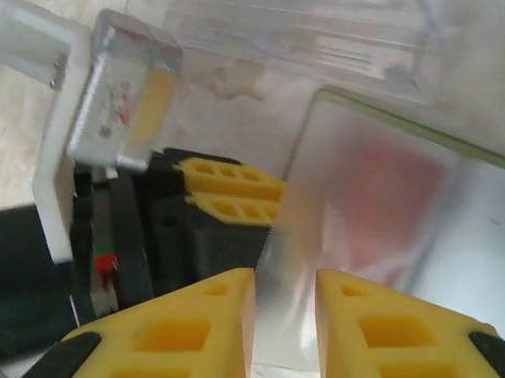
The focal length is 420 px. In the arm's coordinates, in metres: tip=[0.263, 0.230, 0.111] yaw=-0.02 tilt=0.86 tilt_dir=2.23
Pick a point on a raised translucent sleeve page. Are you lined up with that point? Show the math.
Raised translucent sleeve page: at (368, 191)
Where the gripper would land if it went straight down: (421, 254)
Gap right in the image ≈ -0.024 m
Gap up in the image ≈ 0.027 m
Image right, in the arm's axes = (cos(yaw), sin(yaw)) = (cos(-0.02), sin(-0.02)) = (1.000, -0.020)
Image up, in the arm's axes = (-sin(yaw), cos(yaw)) = (0.020, 1.000)
Move = gap right × image right + gap up × image up = -0.024 × (1.000, -0.020) + 0.027 × (0.020, 1.000) = (-0.023, 0.027) m
Target = tip + move = (0.263, 0.230) + (-0.023, 0.027) = (0.240, 0.257) m
Length of the move = √((-0.023)² + 0.027²) = 0.035 m
Lined up (within 0.02 m)? 0.035 ≥ 0.02, so no
